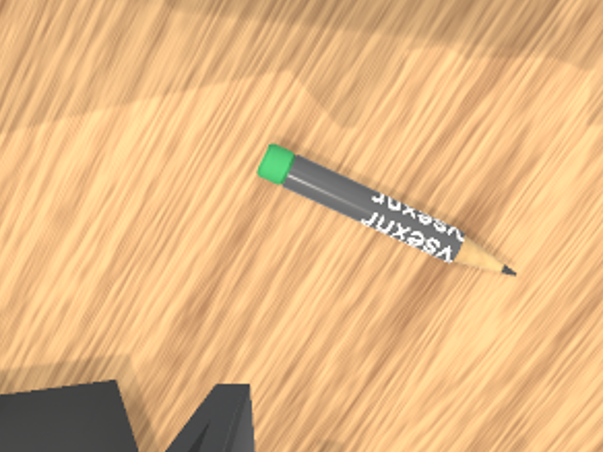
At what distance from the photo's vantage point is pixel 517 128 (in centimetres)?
22.1

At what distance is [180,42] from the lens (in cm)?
22.1

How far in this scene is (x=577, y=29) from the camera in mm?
207

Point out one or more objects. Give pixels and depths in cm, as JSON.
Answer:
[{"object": "pen", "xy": [374, 209], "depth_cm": 22.5}]

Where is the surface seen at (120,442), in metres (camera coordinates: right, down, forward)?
(-0.059, 0.072, 0.267)

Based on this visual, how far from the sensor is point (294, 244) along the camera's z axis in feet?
0.800

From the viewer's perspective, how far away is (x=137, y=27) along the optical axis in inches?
8.69

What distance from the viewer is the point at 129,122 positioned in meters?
0.233

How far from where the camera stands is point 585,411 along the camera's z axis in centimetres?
25.9

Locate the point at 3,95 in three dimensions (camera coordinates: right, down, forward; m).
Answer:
(-0.088, -0.039, 0.233)

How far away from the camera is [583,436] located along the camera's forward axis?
0.263 meters
